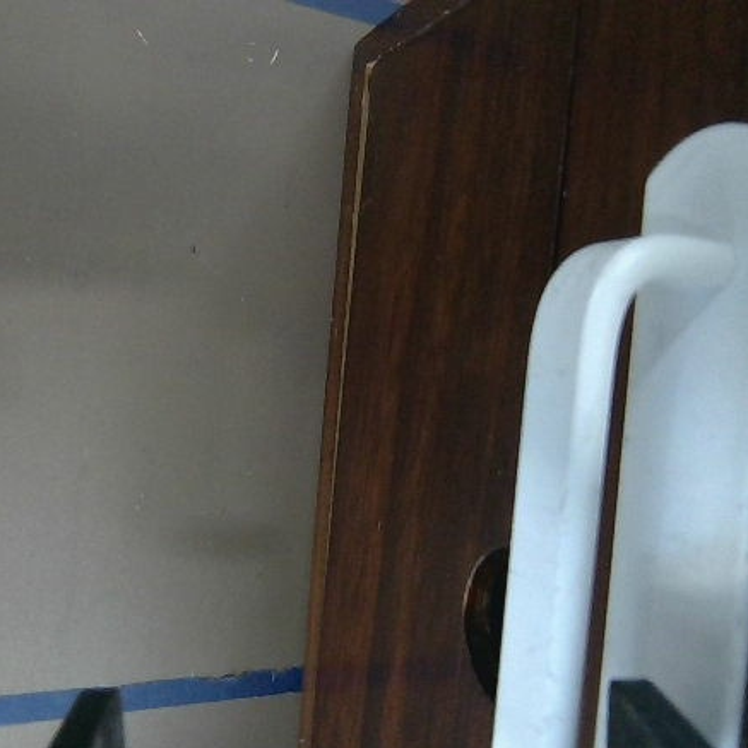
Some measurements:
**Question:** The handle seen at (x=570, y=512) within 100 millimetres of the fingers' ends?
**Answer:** yes

